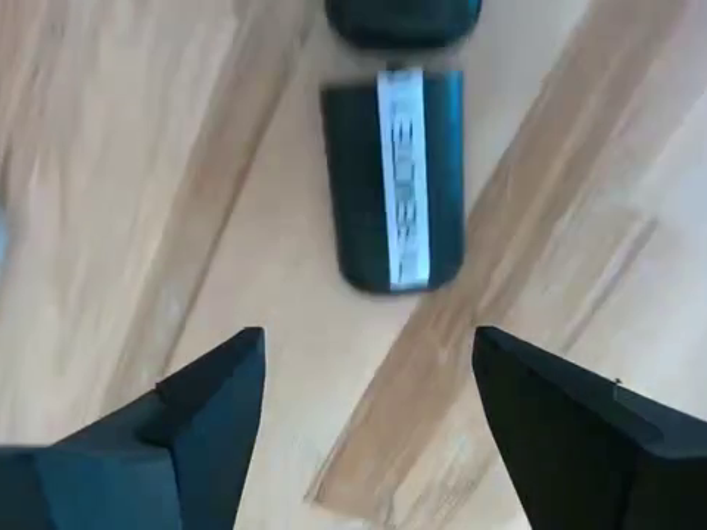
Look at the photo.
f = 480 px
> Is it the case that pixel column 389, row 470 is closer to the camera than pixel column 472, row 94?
No.
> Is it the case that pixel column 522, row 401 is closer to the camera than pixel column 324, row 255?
Yes.
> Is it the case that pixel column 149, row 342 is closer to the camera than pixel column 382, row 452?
Yes.
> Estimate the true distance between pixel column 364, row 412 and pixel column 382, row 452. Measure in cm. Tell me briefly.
About 2.1 centimeters, straight-line.
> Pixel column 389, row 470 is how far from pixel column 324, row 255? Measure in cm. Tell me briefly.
approx 9.7 centimeters
